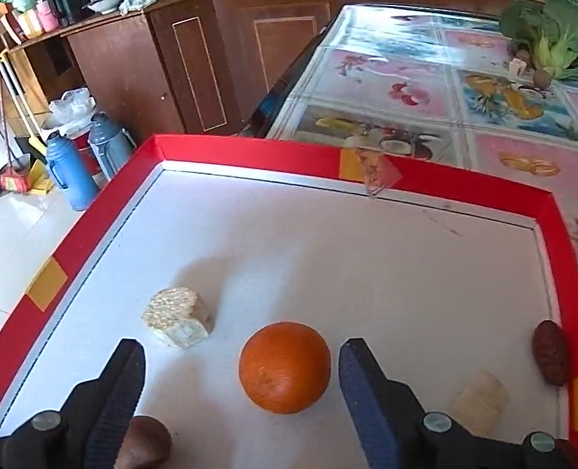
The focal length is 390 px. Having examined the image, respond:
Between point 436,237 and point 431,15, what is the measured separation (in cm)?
51.5

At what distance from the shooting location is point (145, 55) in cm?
123.5

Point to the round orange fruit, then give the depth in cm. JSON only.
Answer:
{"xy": [285, 368], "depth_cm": 12.3}

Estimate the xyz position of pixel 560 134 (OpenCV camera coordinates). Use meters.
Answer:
(0.253, -0.092, 0.281)

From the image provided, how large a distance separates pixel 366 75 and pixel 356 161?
0.631 feet

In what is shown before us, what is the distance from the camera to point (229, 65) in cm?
138.0

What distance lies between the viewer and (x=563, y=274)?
0.165 m

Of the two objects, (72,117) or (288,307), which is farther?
(72,117)

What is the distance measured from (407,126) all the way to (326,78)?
0.105 meters

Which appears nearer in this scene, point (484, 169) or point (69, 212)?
point (484, 169)

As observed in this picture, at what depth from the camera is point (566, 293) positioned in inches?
6.24

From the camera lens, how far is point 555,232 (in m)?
0.181

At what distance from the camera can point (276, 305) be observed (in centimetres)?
17.6

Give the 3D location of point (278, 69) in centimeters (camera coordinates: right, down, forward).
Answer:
(-2.7, -62.2, 135.5)

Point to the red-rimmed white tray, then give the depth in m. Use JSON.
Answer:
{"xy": [433, 269], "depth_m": 0.187}

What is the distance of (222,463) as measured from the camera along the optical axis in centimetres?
12.5

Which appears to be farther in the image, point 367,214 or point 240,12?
point 240,12

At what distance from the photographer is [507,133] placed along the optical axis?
0.933ft

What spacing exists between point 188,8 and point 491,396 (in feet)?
4.688
